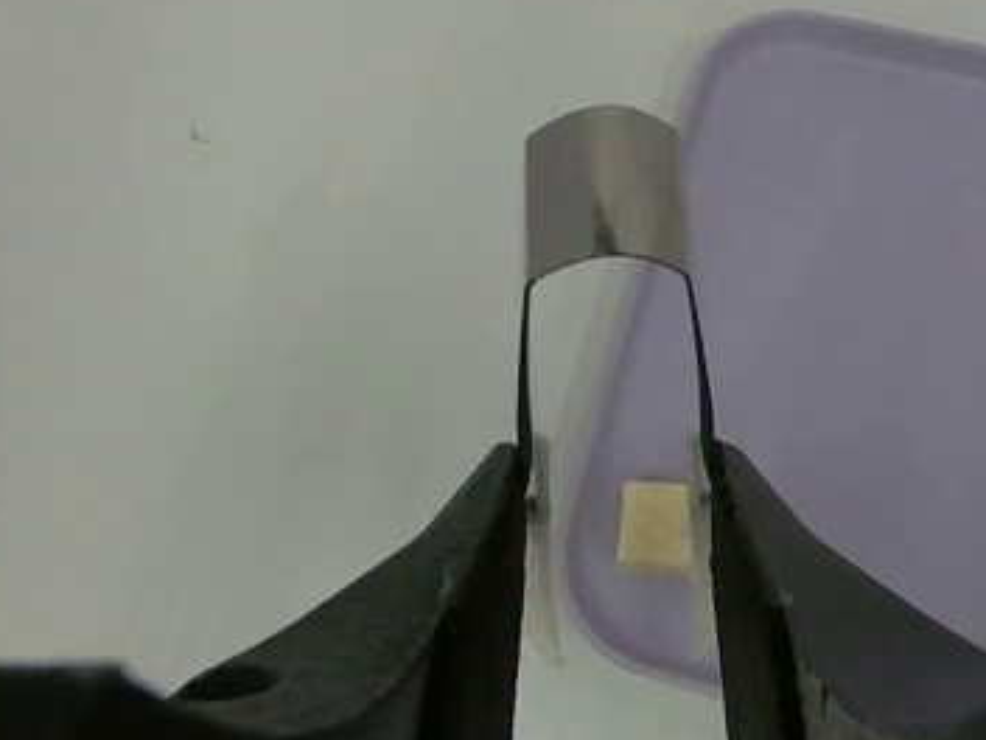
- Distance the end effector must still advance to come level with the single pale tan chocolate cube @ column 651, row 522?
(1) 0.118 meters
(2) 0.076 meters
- 2
